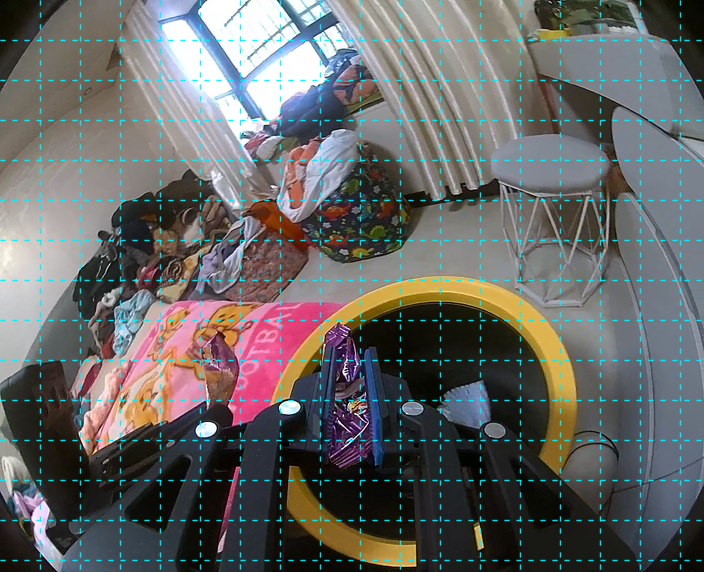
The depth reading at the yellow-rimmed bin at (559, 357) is 0.156 meters.
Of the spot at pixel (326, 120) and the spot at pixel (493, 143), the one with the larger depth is the spot at pixel (326, 120).
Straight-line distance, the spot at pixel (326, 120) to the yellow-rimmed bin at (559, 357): 1.423 meters.
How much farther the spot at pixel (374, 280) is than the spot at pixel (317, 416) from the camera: 1.152 meters.
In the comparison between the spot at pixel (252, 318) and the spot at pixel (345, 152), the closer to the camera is the spot at pixel (252, 318).
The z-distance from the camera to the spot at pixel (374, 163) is 1.158 meters.
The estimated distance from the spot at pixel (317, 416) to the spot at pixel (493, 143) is 1.275 meters.
